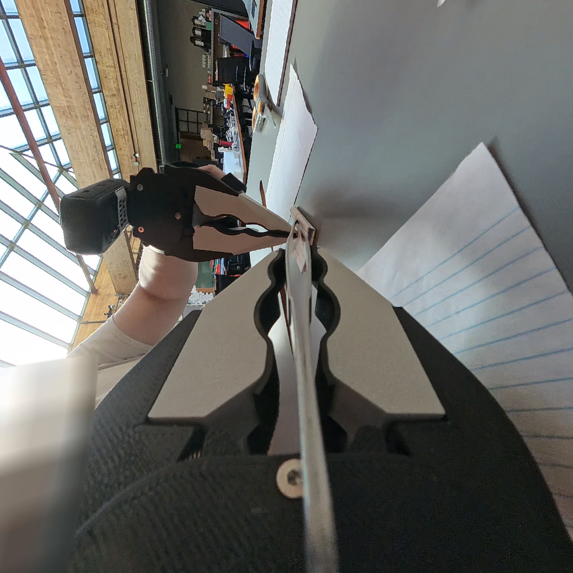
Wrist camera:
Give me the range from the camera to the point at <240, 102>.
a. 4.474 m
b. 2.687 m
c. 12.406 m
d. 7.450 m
a.
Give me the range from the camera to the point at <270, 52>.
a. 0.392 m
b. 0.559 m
a.
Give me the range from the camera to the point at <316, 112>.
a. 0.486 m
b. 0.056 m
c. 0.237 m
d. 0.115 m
c.
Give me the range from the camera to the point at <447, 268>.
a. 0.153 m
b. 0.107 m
b.
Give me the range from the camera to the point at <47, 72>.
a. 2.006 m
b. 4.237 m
b.
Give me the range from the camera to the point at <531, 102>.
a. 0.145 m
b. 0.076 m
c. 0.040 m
b.
